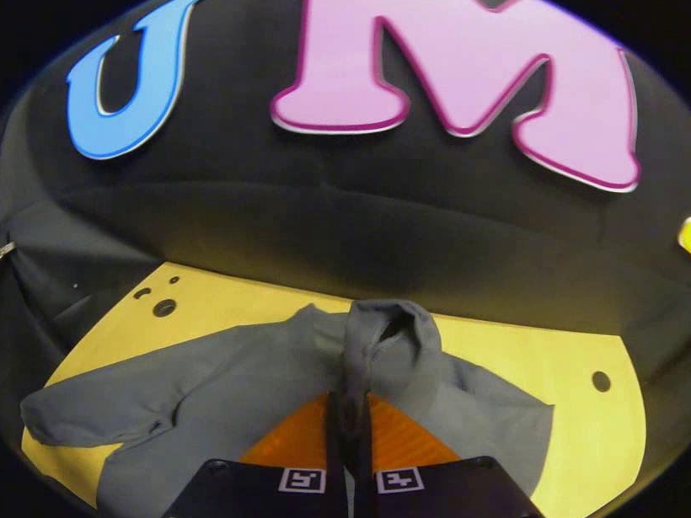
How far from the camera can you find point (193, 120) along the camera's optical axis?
232mm

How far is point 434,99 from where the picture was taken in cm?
18.4

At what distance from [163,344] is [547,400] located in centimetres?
64.9

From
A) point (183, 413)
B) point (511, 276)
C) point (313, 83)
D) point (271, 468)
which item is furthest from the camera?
point (511, 276)

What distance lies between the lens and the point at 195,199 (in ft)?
1.10

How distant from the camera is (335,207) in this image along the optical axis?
306 millimetres

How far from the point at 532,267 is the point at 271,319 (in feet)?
1.38

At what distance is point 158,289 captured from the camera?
504 mm

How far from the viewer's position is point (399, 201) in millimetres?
282

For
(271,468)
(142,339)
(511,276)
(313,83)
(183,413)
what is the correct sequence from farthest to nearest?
(142,339) → (511,276) → (183,413) → (313,83) → (271,468)

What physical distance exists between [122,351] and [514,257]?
661 mm

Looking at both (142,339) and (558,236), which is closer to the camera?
(558,236)

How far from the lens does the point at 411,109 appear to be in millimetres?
198

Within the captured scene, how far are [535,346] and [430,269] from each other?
27.3 cm

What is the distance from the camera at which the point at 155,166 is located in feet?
0.94

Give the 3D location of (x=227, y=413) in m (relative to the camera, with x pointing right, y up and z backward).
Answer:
(-0.146, -0.212, -0.259)

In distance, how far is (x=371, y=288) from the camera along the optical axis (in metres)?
0.43

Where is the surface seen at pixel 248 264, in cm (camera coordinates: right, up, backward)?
(-17.2, -1.0, -45.6)

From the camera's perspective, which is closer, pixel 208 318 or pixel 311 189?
pixel 311 189

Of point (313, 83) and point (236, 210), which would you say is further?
point (236, 210)

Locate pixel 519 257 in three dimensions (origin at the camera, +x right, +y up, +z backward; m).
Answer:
(0.227, 0.007, -0.301)

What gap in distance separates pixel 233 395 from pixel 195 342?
0.14 metres

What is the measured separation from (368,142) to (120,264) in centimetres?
66.6
